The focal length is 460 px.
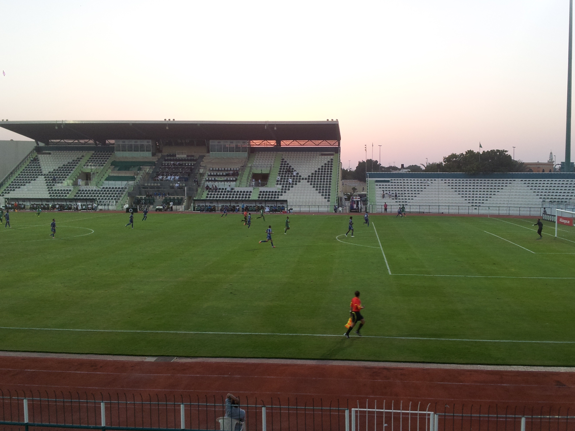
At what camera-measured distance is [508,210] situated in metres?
58.9

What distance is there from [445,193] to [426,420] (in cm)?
6018

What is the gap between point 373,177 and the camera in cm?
6811

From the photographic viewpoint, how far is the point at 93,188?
66753mm

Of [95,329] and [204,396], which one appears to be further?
[95,329]

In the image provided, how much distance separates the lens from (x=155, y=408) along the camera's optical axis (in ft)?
30.0

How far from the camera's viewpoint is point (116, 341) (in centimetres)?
1256

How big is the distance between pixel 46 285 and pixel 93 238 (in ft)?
45.9

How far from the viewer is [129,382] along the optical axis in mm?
10196

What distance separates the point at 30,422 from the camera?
8243 mm

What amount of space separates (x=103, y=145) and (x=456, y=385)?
76557mm

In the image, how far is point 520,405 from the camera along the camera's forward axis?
9172 mm

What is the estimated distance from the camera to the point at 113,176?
2740 inches

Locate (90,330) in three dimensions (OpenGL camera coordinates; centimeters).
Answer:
(-572, -335, -1339)

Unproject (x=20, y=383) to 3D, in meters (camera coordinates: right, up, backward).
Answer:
(-5.90, -3.72, -10.16)

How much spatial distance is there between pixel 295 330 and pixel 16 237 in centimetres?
2704

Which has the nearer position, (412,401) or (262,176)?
(412,401)

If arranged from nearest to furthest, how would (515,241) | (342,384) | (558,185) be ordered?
(342,384) → (515,241) → (558,185)

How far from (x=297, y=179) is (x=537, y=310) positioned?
2093 inches

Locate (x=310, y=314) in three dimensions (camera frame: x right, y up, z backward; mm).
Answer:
(728, -3154, -14800)

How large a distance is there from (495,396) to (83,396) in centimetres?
858

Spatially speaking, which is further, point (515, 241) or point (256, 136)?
point (256, 136)

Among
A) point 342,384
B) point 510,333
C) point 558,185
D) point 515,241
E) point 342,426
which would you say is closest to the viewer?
point 342,426
